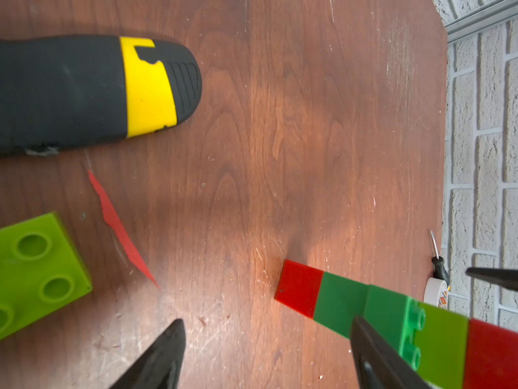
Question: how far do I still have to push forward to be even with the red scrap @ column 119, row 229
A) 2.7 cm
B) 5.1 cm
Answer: A

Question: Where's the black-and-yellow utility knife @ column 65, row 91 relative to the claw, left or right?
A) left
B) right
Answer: A

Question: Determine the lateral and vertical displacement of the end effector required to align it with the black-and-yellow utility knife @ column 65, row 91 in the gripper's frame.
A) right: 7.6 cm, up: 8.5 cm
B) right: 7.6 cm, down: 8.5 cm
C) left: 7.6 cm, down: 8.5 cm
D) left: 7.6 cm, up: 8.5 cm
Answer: D

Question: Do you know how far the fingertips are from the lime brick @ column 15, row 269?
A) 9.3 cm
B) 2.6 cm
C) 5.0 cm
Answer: A

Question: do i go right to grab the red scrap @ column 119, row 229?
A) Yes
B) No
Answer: B

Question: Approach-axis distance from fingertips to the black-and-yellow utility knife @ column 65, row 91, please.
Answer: 2.7 cm

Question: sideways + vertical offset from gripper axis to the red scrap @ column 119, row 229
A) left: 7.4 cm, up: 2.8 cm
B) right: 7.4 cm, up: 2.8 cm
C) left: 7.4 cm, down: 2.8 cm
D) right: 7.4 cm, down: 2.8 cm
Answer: A

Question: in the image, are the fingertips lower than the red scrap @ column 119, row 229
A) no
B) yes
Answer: B

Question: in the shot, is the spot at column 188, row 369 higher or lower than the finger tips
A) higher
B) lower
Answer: B

